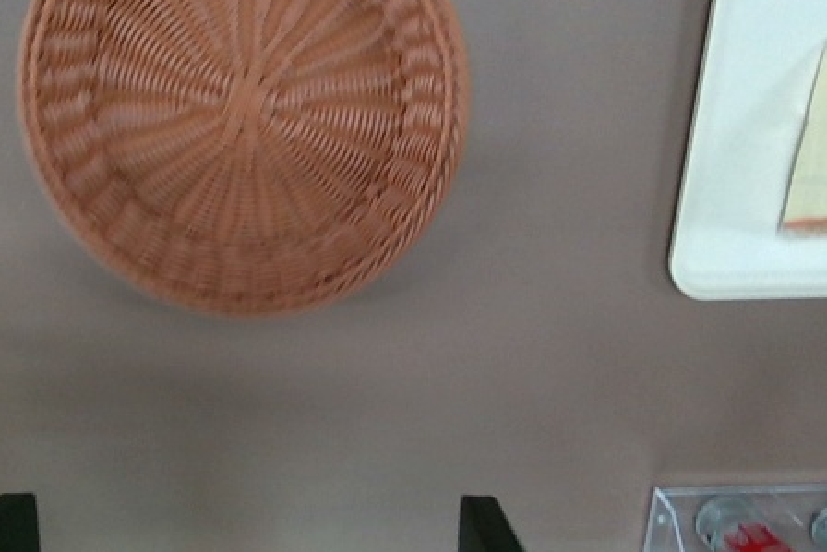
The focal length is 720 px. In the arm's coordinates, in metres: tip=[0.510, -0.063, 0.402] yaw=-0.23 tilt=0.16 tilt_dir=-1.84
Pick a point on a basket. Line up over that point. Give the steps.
Basket: at (242, 56)
Where the gripper would land: (291, 180)
Offset right in the picture ≈ -0.032 m
Offset up in the picture ≈ 0.087 m
Picture right, in the arm's axes = (cos(yaw), sin(yaw)) = (cos(-0.23), sin(-0.23)) = (0.974, -0.228)
Picture up, in the arm's axes = (-sin(yaw), cos(yaw)) = (0.228, 0.974)
Move = offset right · picture right + offset up · picture up = -0.032 · (0.974, -0.228) + 0.087 · (0.228, 0.974) = (-0.011, 0.092) m
Target = tip + move = (0.510, -0.063) + (-0.011, 0.092) = (0.499, 0.029) m
Length of the move = √((-0.011)² + 0.092²) = 0.093 m
Already lined up (within 0.02 m)? 0.093 ≥ 0.02, so no
